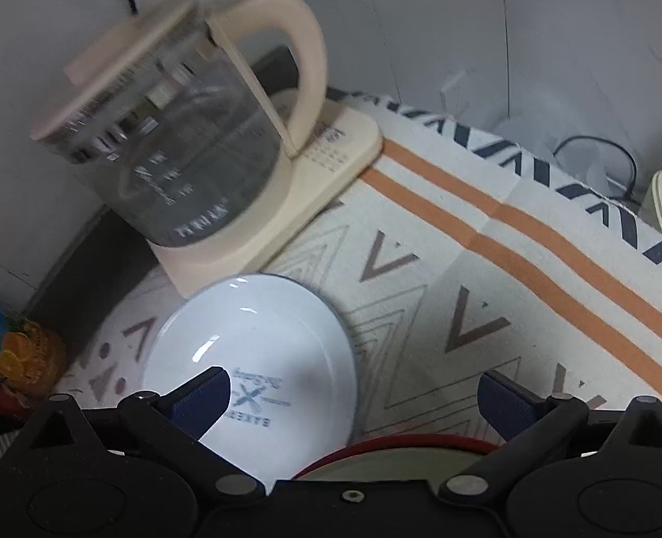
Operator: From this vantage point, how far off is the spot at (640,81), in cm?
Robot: Estimated at 52.5 cm.
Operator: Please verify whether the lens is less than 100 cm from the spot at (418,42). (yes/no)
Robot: yes
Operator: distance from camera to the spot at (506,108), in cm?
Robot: 86.9 cm or so.
